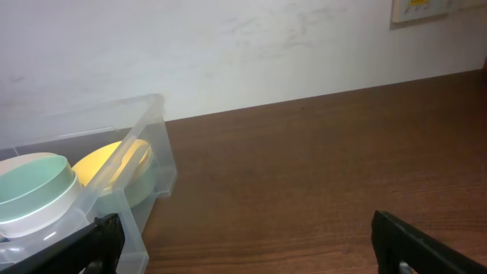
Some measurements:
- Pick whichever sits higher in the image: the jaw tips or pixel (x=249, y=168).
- Pixel (x=249, y=168).
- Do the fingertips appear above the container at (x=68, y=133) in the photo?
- No.
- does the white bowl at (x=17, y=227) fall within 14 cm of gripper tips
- No.
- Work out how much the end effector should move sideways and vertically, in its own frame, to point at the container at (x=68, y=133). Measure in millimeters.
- Left: 290 mm and down: 95 mm.
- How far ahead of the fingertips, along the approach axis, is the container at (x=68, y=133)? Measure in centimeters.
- About 30.0 cm.
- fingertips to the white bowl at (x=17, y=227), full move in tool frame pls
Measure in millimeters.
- Left: 211 mm, down: 103 mm and forward: 100 mm.
